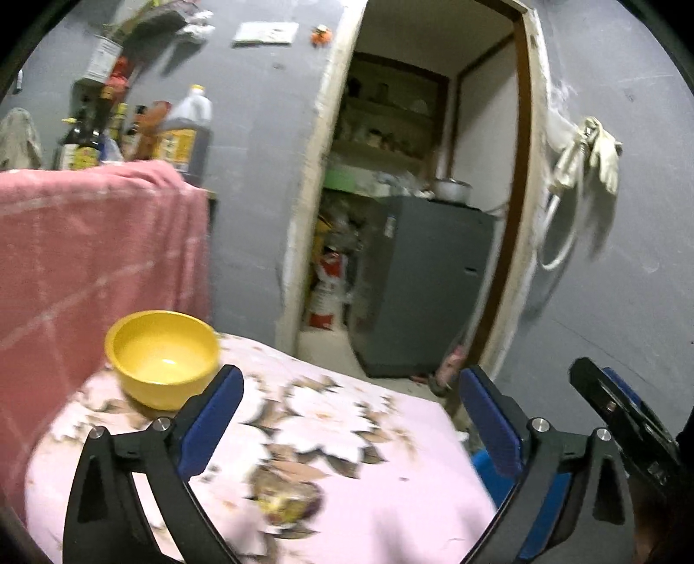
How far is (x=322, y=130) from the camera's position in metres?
0.577

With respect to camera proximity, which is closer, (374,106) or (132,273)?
(132,273)

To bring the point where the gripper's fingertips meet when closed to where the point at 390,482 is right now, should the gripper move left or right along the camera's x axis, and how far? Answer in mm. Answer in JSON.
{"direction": "right", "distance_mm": 42}

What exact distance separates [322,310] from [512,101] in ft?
5.407

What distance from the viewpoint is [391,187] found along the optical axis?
6.169 ft

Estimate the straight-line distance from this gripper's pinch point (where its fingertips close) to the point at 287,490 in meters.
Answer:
0.161

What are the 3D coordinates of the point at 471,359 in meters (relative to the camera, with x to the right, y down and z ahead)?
(0.477, 0.260, 0.931)

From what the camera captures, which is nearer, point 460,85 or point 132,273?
point 132,273

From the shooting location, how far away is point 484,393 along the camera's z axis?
0.082 metres

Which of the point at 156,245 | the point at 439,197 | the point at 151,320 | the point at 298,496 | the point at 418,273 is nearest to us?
the point at 298,496

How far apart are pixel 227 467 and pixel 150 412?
0.347 feet

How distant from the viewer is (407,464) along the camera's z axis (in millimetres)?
235

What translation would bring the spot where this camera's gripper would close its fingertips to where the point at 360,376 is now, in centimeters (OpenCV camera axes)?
(6.0, 37.1, 111.1)

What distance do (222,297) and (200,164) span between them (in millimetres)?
349

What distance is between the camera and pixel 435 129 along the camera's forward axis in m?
1.649

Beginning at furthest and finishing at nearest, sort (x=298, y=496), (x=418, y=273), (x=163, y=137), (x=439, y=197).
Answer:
(x=439, y=197) → (x=418, y=273) → (x=163, y=137) → (x=298, y=496)

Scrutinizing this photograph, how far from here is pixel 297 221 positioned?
63.7cm

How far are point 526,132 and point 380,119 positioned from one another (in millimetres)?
1289

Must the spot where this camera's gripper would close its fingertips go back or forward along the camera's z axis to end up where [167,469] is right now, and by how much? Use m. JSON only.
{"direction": "back", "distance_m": 0.087}

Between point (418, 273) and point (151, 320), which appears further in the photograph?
point (418, 273)

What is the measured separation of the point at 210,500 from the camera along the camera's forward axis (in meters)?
0.151

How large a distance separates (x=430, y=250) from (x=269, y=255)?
27.19 inches

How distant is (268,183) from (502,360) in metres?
0.939

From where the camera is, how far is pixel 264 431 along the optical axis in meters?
0.241

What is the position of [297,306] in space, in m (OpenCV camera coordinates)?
(-0.138, 0.036, 0.714)

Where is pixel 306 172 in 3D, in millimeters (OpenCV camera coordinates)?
(-102, -294, 602)

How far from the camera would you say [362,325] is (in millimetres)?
1340
